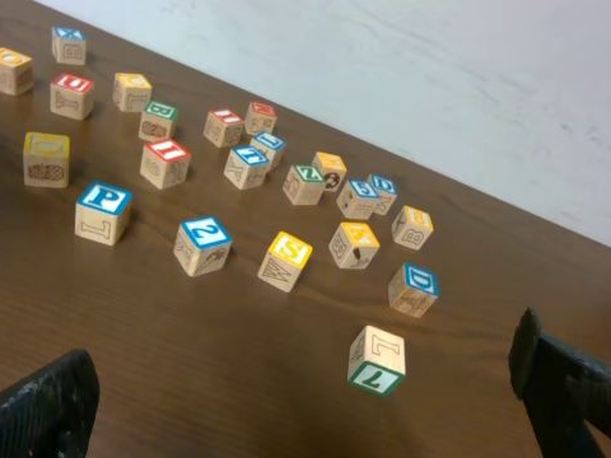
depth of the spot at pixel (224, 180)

41.2 cm

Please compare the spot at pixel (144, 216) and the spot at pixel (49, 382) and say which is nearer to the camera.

the spot at pixel (49, 382)

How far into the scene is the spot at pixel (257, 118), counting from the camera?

48.6 cm

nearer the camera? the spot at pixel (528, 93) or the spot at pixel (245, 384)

the spot at pixel (245, 384)

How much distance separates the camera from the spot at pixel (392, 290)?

36.5 cm

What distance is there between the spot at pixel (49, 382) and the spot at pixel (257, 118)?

44.0 cm

